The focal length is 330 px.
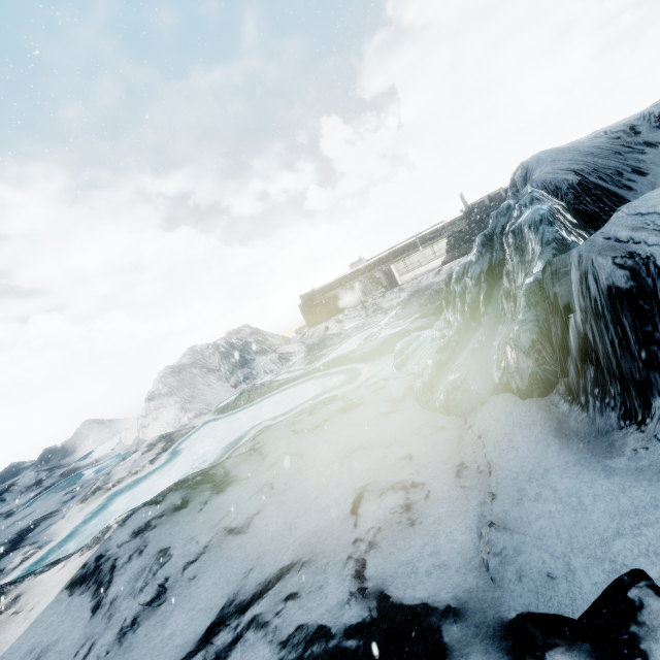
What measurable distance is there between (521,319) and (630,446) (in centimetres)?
290

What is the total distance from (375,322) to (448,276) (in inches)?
772

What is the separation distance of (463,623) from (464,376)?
17.7 feet

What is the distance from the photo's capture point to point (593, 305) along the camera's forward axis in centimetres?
455

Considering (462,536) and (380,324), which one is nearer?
(462,536)

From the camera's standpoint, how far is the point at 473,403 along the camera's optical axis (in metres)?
7.99

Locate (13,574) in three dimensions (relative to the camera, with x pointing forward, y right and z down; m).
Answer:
(13.95, -13.36, 10.35)

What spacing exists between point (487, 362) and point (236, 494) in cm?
826

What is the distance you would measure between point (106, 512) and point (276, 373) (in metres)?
15.2

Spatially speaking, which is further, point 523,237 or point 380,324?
point 380,324

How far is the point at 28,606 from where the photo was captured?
30.6ft

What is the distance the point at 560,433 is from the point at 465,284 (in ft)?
17.3

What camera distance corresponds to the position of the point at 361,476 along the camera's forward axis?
789 cm

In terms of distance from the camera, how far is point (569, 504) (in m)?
4.26

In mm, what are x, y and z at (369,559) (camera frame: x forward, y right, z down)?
(5324, 641, 3702)

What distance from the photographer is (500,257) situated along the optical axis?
29.5 feet

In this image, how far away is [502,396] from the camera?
7.13 metres

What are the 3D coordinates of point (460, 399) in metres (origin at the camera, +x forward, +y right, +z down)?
(8.41, 3.32, 1.77)

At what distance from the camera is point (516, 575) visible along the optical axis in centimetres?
398

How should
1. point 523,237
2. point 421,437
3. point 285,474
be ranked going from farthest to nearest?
point 285,474, point 421,437, point 523,237

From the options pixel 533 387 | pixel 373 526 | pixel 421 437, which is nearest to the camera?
pixel 373 526

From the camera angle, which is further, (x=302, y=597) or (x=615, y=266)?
(x=302, y=597)

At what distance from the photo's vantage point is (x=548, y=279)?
212 inches
